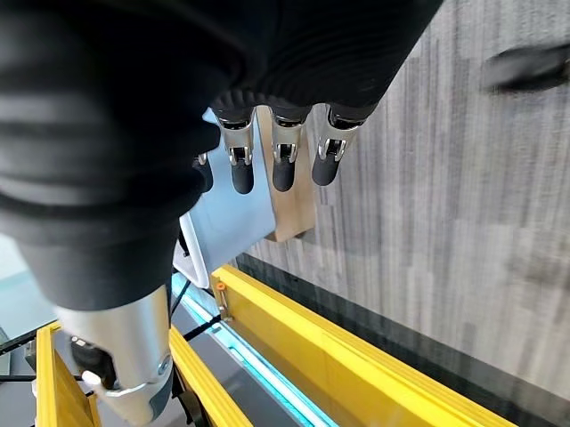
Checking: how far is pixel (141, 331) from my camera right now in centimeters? The camera is 6.9 cm from pixel (141, 331).
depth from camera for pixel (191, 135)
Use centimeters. About 5.5 cm.
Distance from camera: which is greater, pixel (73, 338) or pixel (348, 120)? Pixel (348, 120), by depth.
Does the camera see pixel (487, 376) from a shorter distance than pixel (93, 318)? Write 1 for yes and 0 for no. 0
